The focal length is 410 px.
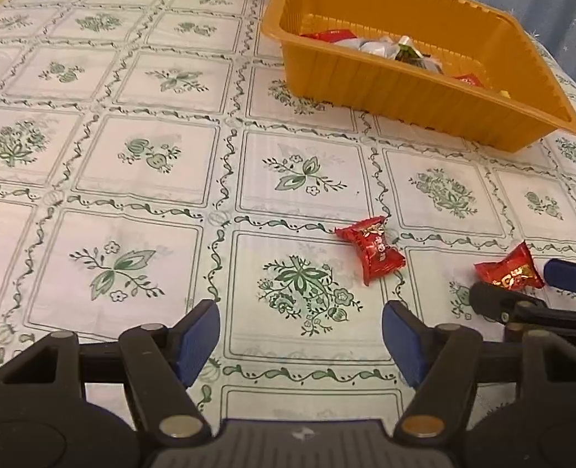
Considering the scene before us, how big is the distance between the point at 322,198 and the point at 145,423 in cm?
19.9

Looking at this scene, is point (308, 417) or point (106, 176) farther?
point (106, 176)

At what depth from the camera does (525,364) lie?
0.245 feet

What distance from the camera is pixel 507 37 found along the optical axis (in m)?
0.371

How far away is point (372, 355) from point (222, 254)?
9.2 cm

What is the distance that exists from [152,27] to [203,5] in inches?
3.01

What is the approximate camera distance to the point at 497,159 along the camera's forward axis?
31.2cm

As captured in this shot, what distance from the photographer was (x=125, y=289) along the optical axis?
190mm

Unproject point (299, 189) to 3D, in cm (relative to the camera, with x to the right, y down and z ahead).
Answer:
(0.7, -2.7, 25.0)

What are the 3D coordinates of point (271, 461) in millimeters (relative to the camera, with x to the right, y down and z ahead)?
(-3, 34, 55)

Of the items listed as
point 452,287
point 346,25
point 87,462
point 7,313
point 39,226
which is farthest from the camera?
point 346,25

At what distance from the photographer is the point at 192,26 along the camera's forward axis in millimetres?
348

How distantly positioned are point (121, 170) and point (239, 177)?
7.3 centimetres

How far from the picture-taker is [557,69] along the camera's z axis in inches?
19.02

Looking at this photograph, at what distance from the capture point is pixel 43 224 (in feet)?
0.657

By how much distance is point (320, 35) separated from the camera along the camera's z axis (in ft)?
1.033

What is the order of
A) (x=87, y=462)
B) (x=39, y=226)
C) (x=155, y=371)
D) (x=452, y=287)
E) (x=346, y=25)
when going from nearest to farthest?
(x=87, y=462) → (x=155, y=371) → (x=39, y=226) → (x=452, y=287) → (x=346, y=25)

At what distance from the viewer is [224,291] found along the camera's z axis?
0.200m

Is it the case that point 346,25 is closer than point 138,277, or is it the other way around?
point 138,277

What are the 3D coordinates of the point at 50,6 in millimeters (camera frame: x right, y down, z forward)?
(-262, -241, 344)

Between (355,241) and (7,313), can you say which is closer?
(7,313)

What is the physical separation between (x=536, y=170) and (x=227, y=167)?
0.266 meters

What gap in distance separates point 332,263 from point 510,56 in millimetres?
326
